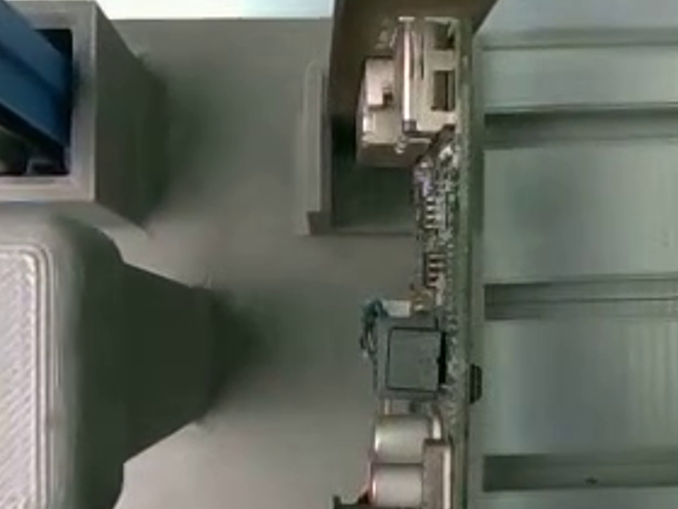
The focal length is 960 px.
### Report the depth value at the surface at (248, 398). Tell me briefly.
The camera sees the surface at (248, 398) at a depth of 21.6 centimeters.

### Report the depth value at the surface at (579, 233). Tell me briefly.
The camera sees the surface at (579, 233) at a depth of 22.2 centimeters.

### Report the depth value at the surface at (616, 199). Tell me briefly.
The camera sees the surface at (616, 199) at a depth of 22.3 centimeters.

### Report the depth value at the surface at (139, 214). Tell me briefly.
The camera sees the surface at (139, 214) at a depth of 21.1 centimeters.

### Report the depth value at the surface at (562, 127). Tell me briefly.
The camera sees the surface at (562, 127) at a depth of 22.4 centimeters.

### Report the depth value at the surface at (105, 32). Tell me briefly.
The camera sees the surface at (105, 32) at a depth of 18.8 centimeters.

